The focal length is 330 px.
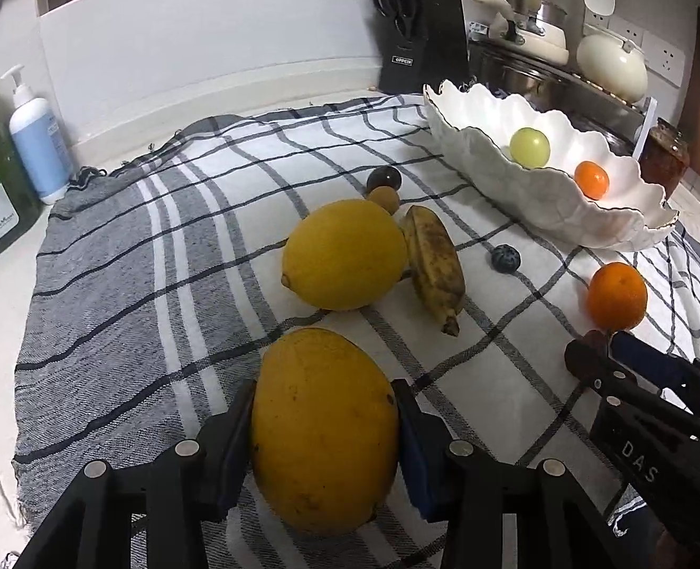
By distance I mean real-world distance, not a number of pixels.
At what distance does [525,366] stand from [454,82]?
0.53 meters

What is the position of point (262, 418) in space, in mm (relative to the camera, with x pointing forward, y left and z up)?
(87, 25, -39)

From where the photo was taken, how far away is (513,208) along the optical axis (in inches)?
9.19

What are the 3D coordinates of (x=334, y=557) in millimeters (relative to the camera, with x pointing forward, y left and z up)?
(91, 3, -103)

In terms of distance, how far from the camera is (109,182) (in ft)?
0.82

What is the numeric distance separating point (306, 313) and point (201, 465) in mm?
110

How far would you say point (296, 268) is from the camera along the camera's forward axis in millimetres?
145

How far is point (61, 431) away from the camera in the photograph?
10.6cm

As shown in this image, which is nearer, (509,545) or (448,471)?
(448,471)

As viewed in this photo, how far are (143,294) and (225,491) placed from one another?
6.18 inches

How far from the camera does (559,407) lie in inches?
5.39

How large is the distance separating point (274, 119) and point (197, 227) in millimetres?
224

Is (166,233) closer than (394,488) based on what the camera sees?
No

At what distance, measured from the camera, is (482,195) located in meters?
0.27

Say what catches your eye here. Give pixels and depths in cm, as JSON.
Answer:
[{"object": "checked cloth", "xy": [115, 289], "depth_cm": 17.4}, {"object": "knife block", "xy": [424, 39], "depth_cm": 39.0}, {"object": "blueberry", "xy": [505, 258], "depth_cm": 19.5}, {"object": "lemon", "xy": [343, 253], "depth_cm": 14.0}, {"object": "big yellow mango", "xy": [324, 430], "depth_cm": 8.0}, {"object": "spotted banana", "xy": [434, 268], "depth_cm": 16.5}]

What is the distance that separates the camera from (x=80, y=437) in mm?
107

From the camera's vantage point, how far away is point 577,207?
0.568ft
